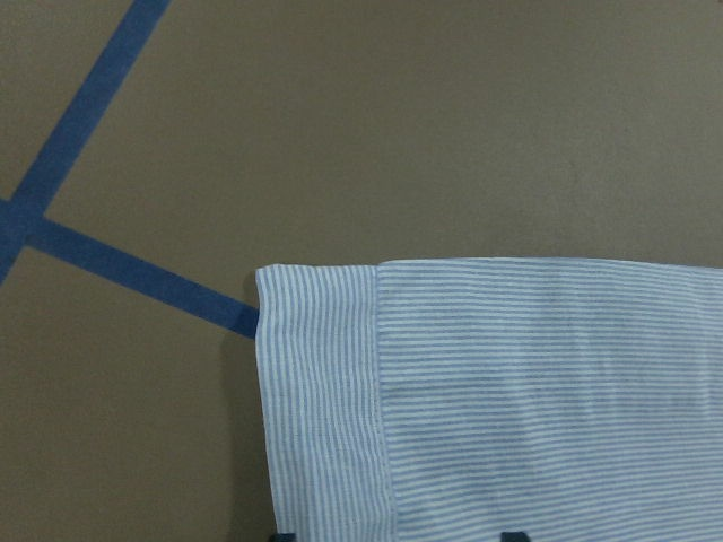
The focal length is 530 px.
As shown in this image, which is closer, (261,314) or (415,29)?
(261,314)

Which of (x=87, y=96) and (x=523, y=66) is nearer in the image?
(x=87, y=96)

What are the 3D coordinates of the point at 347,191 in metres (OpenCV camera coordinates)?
(-0.005, -0.031, 0.195)

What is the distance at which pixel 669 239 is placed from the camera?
250 mm

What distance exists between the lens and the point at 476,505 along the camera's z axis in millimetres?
188

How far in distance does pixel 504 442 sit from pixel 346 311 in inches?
3.10

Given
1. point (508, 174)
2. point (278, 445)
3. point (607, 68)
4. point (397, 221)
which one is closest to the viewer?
point (278, 445)

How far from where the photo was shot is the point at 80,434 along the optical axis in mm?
153

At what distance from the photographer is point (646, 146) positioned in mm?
255

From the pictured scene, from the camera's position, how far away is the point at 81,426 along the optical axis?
153mm

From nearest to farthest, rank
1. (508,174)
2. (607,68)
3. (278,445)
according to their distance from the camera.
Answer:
(278,445)
(508,174)
(607,68)

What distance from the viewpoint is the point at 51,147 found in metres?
0.163

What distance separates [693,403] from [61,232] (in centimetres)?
26.3

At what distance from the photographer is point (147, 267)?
0.167 m

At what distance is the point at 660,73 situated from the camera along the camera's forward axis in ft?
0.880

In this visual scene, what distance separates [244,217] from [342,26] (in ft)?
0.291

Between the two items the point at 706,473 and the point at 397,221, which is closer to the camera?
the point at 397,221

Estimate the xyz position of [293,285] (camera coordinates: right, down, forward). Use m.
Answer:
(-0.023, 0.004, 0.177)

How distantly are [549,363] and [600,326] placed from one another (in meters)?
0.032

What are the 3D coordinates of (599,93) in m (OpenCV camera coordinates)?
(0.113, -0.086, 0.250)

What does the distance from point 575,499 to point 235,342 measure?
0.475 ft

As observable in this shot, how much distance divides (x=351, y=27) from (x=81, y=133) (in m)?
0.108

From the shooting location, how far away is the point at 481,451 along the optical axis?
0.193 m
